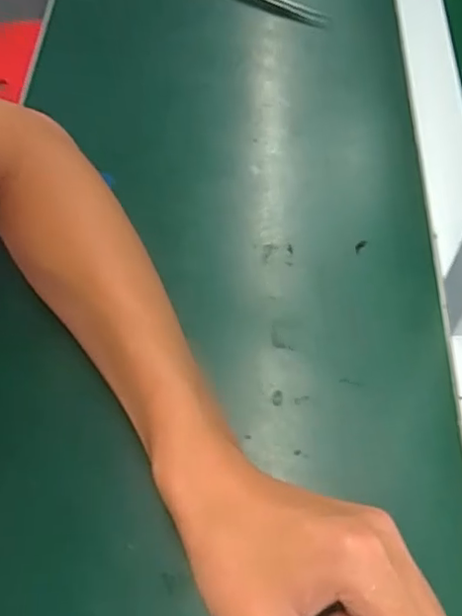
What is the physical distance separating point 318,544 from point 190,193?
26.4cm

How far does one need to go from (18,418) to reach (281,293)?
16.7 cm

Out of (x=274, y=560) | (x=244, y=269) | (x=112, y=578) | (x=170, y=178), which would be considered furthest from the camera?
(x=170, y=178)

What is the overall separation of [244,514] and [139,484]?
0.267 feet

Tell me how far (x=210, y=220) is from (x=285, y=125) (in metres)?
0.102

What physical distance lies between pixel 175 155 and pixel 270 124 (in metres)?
0.075

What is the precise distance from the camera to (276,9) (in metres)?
0.520

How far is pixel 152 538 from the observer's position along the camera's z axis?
31.8 centimetres

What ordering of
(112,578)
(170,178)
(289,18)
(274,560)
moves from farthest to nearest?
(289,18) > (170,178) > (112,578) > (274,560)

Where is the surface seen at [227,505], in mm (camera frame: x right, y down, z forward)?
(-1, 86, 269)

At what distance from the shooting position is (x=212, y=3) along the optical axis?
53.6 cm

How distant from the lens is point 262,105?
0.466 metres

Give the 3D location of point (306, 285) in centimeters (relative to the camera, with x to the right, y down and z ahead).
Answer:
(4.9, -1.5, 39.1)

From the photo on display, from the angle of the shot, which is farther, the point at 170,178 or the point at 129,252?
the point at 170,178

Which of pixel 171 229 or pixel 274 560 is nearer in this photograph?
pixel 274 560

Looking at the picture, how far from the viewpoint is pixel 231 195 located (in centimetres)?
42.5

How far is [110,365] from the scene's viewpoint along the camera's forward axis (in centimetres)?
33.0

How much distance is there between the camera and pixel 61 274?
33.9 cm

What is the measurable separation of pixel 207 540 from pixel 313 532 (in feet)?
0.153

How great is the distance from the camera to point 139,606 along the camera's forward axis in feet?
0.997

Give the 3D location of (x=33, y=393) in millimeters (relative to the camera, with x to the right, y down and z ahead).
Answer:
(-108, 47, 353)

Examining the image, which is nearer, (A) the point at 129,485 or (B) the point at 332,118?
(A) the point at 129,485

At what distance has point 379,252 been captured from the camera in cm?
39.5
